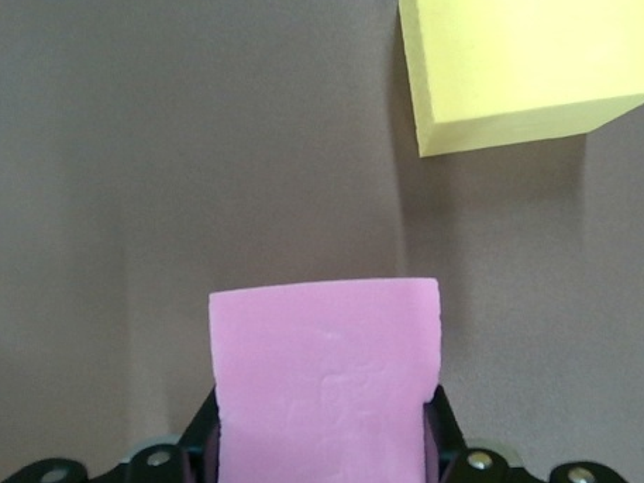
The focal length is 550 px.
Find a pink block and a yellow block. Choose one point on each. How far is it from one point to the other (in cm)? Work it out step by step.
Pink block: at (326, 366), depth ≈ 14.0 cm
Yellow block: at (530, 17), depth ≈ 14.2 cm
Gap in the image plane ≈ 10.5 cm
Depth gap = 14.2 - 14.0 = 0.2 cm
Total distance = √(gap in the image plane² + depth gap²) = √(10.5² + 0.2²) = 10.5 cm
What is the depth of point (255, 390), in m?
0.138
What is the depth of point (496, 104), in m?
0.142
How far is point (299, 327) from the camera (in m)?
0.140
